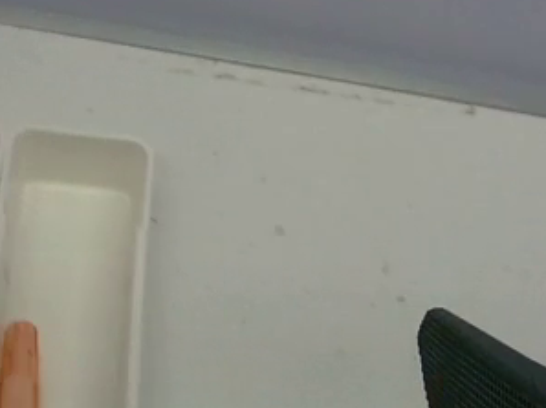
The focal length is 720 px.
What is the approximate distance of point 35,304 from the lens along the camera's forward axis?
0.476 m

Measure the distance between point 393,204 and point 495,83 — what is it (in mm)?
190

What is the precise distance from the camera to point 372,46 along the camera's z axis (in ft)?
2.184

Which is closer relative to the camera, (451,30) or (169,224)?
(169,224)

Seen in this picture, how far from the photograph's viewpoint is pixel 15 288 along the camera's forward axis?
477 mm

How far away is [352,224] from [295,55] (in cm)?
17.4

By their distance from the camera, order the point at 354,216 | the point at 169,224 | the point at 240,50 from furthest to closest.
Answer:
the point at 240,50
the point at 354,216
the point at 169,224

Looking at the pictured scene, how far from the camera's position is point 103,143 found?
49.3cm

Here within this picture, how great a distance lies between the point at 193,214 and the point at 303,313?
113mm

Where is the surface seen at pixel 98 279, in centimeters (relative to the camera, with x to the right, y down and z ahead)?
(-12.4, 5.3, 49.8)

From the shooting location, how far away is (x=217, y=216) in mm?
553

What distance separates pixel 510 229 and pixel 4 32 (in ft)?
1.503

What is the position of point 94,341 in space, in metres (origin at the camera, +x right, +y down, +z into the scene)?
(-0.121, 0.093, 0.475)

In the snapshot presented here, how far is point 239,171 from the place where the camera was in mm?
579

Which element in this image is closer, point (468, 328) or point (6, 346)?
point (468, 328)

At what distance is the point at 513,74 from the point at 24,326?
506mm

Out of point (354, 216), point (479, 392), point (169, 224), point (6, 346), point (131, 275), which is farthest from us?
point (354, 216)

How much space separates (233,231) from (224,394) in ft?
0.419

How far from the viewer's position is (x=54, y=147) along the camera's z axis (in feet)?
1.621

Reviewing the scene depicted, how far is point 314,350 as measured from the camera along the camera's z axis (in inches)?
20.49

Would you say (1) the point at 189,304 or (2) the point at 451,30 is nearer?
(1) the point at 189,304

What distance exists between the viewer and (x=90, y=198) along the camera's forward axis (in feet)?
1.728

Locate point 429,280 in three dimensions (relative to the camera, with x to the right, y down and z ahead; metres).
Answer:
(0.125, 0.062, 0.577)
